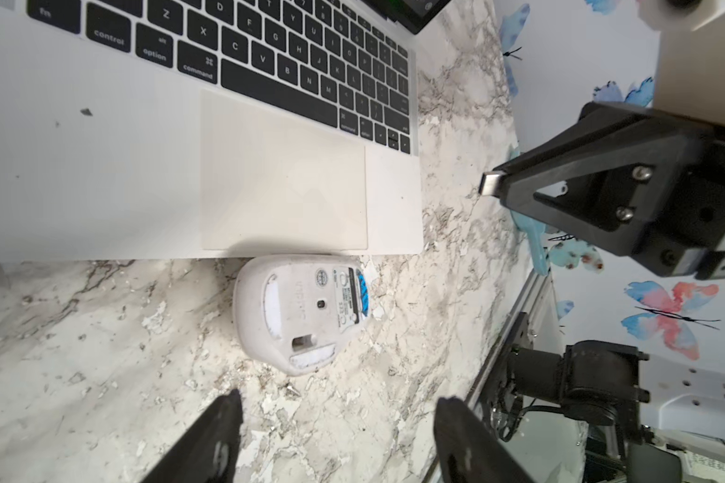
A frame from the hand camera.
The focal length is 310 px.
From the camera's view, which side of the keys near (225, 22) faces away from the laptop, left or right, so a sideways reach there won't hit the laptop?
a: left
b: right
b
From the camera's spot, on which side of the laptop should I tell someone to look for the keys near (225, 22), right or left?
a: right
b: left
a
